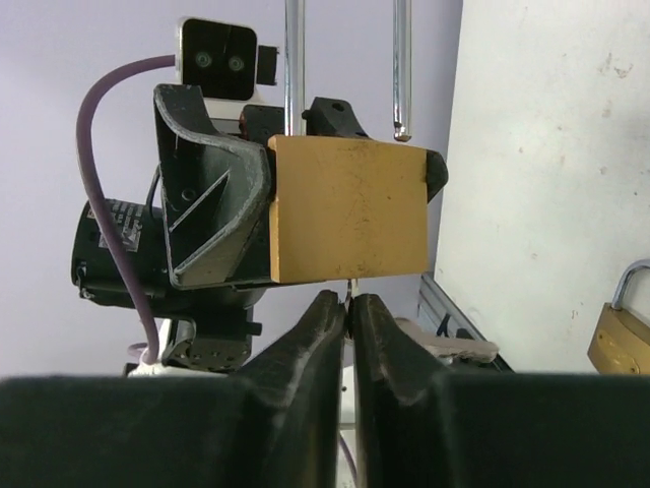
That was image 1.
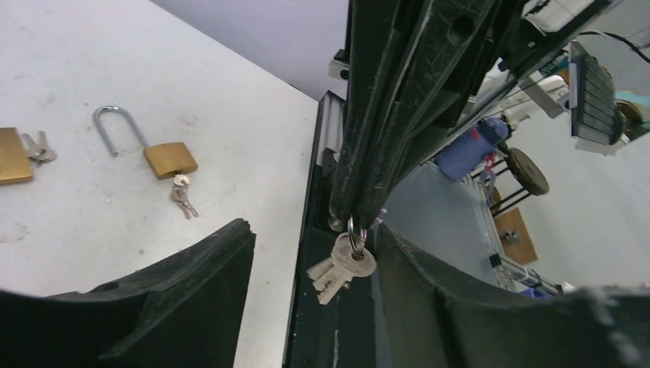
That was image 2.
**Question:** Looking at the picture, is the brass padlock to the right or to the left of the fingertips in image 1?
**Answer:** right

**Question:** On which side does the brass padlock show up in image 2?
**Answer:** left

